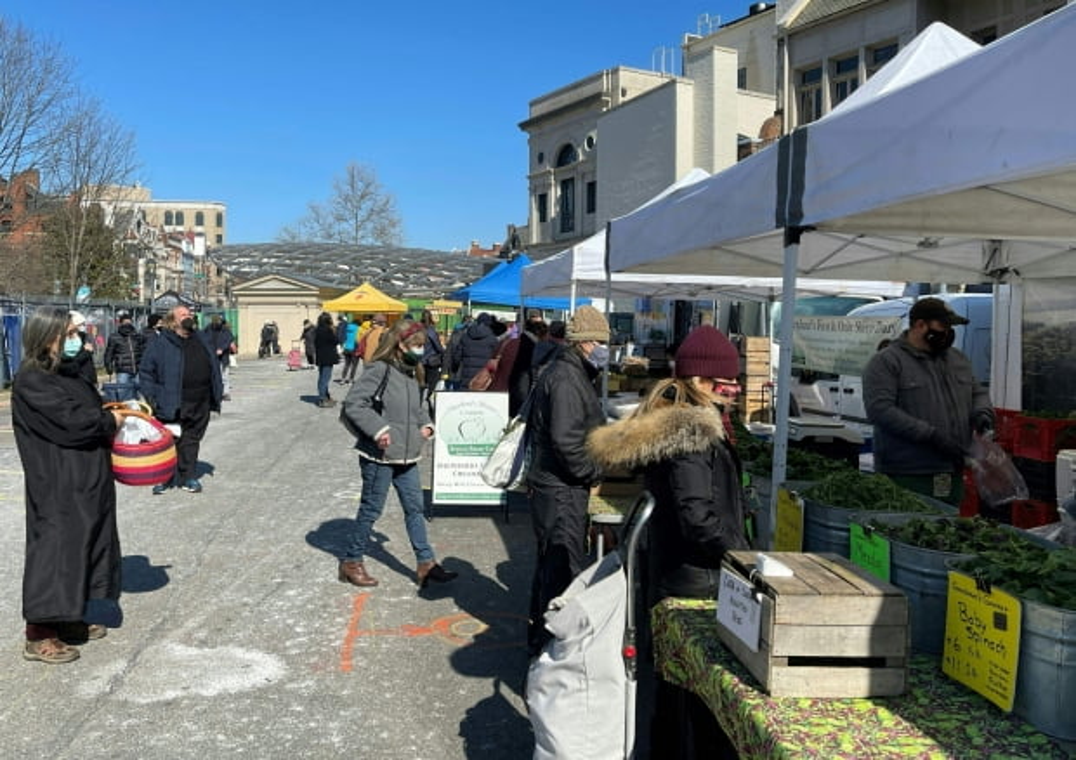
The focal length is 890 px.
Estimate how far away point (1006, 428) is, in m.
6.412
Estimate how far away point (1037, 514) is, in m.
5.277
